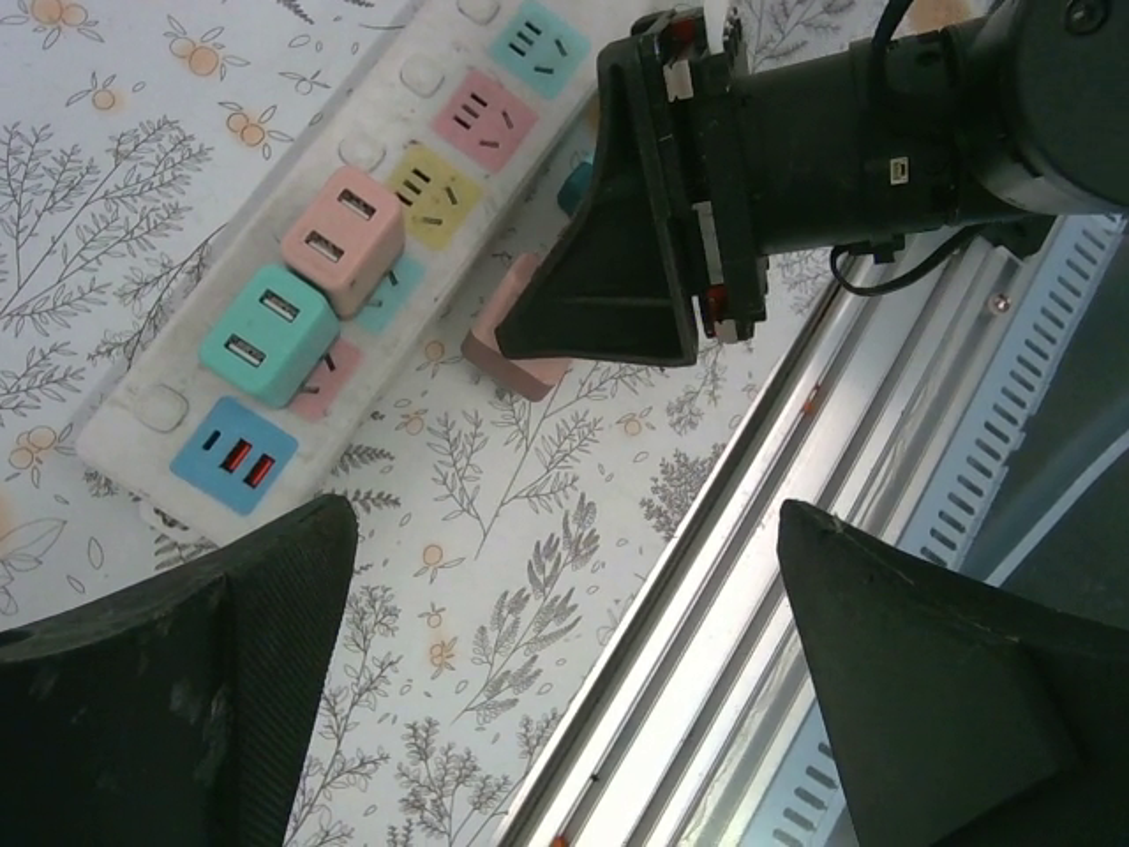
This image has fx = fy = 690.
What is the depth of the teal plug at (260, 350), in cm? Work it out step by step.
Real size ~ 3.9 cm
Edge pixels: (235, 386), (308, 286)
Apparent size = sqrt((308 - 235)**2 + (386 - 286)**2) = 124 px
Distance = focal length * real size / apparent size = 690 * 3.9 / 124 = 21.7 cm
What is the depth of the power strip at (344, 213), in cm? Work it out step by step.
Real size ~ 8.0 cm
Edge pixels: (287, 171), (452, 291)
Apparent size = sqrt((452 - 287)**2 + (291 - 171)**2) = 204 px
Distance = focal length * real size / apparent size = 690 * 8.0 / 204 = 27.1 cm
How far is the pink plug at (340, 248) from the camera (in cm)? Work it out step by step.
Real size ~ 4.1 cm
Edge pixels: (314, 283), (388, 189)
Apparent size = sqrt((388 - 314)**2 + (283 - 189)**2) = 120 px
Distance = focal length * real size / apparent size = 690 * 4.1 / 120 = 23.6 cm
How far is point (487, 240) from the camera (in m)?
0.291
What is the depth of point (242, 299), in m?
0.219
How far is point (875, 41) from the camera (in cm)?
18.6
